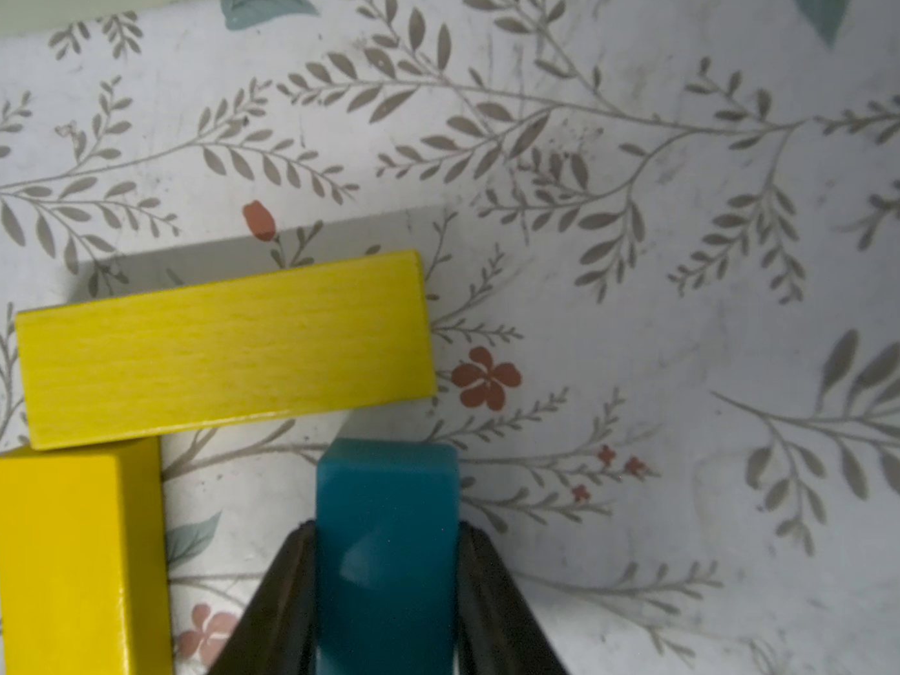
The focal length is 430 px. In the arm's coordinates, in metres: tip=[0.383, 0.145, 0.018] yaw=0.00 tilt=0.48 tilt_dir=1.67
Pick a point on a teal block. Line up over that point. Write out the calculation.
Teal block: pixel (387, 486)
Where the gripper would land: (394, 553)
Error right in the picture ≈ -0.001 m
Error up in the picture ≈ 0.019 m
Picture right, in the arm's axes = (cos(yaw), sin(yaw)) = (cos(0.00), sin(0.00)) = (1.000, 0.000)
Picture up, in the arm's axes = (-sin(yaw), cos(yaw)) = (0.000, 1.000)
Move = error right · picture right + error up · picture up = -0.001 · (1.000, 0.000) + 0.019 · (0.000, 1.000) = (-0.001, 0.019) m
Goal = tip + move = (0.383, 0.145) + (-0.001, 0.019) = (0.382, 0.164) m
Distance to move = √((-0.001)² + 0.019²) = 0.019 m
Already lined up (within 0.02 m)? 0.019 < 0.02, so yes
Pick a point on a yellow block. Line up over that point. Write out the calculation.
Yellow block: pixel (301, 341)
Where the gripper would land: (394, 553)
Error right in the picture ≈ -0.019 m
Error up in the picture ≈ 0.044 m
Picture right, in the arm's axes = (cos(yaw), sin(yaw)) = (cos(0.00), sin(0.00)) = (1.000, 0.000)
Picture up, in the arm's axes = (-sin(yaw), cos(yaw)) = (0.000, 1.000)
Move = error right · picture right + error up · picture up = -0.019 · (1.000, 0.000) + 0.044 · (0.000, 1.000) = (-0.019, 0.044) m
Goal = tip + move = (0.383, 0.145) + (-0.019, 0.044) = (0.364, 0.189) m
Distance to move = √((-0.019)² + 0.044²) = 0.048 m
Already lined up (within 0.02 m)? 0.048 ≥ 0.02, so no
